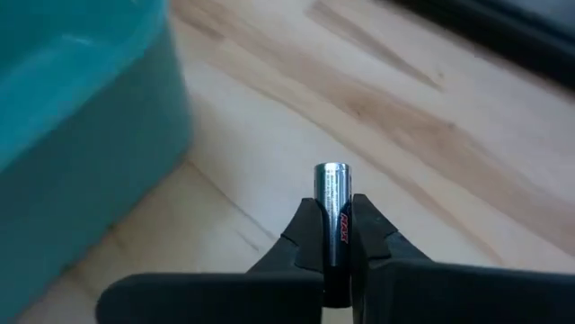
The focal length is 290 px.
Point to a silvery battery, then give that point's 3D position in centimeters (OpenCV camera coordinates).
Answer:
(331,191), at (1.3, 0.9, 9.6)

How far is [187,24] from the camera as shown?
19.1 centimetres

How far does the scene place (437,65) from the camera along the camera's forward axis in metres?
0.177

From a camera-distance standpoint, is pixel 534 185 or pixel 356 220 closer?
pixel 356 220

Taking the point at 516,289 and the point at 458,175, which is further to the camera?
the point at 458,175

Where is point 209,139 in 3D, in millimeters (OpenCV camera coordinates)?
(-44, -13, 156)

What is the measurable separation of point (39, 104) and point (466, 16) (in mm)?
258

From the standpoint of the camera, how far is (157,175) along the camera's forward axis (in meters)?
0.137

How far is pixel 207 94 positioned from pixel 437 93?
134 millimetres

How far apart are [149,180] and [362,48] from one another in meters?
0.145

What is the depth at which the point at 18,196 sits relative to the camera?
0.272ft

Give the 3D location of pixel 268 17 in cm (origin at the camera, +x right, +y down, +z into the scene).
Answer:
(-1.6, -9.8, 19.4)

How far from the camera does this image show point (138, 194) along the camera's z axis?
13.5 centimetres

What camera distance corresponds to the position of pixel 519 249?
0.133 metres

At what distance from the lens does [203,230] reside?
137 mm

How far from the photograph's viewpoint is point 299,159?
152 mm

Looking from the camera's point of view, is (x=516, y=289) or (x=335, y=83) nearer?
(x=516, y=289)

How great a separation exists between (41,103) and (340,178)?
174mm
